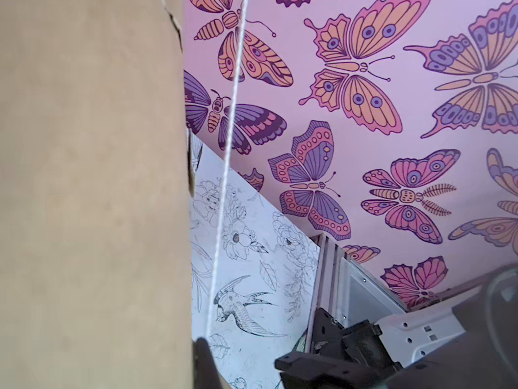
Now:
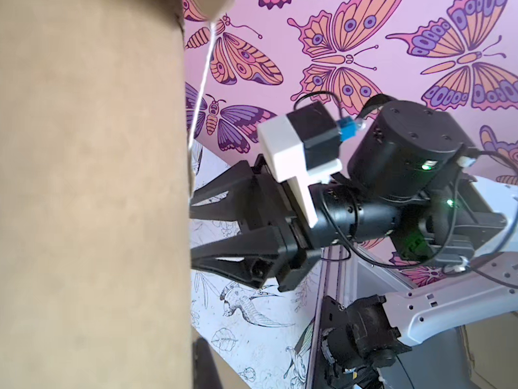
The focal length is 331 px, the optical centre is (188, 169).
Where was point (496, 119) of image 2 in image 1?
[505, 143]
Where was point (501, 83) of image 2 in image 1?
[514, 107]
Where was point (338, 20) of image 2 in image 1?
[356, 25]
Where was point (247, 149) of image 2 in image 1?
[248, 151]
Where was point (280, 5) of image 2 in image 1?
[298, 3]
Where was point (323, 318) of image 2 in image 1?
[315, 331]
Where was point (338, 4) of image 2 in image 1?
[358, 9]
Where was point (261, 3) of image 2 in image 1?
out of view
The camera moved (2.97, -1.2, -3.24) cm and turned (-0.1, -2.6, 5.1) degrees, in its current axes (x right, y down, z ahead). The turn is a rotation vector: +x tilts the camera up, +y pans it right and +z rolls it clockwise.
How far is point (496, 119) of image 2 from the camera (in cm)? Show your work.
Same point in image 1: (505, 143)
Lens distortion: small
With the camera's turn undone = (505, 143) rotated by (0.1, 2.6, -5.1) degrees = (531, 111)
Disparity in x = 531 - 496 = 35 px
Pixels from centre = 531 - 188 = 343 px
Depth = (focal length * move right - pixels from centre * move ahead) / disparity = (331 * 2.97 - 343 * (-3.24)) / 35 = (983.07 - (-1111.32)) / 35 = 2094.39 / 35 = 59.8 cm
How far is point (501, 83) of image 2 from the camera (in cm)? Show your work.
Same point in image 1: (514, 107)
Lens distortion: small, but non-square pixels can throw off triangulation
Depth ≈ 56.5 cm
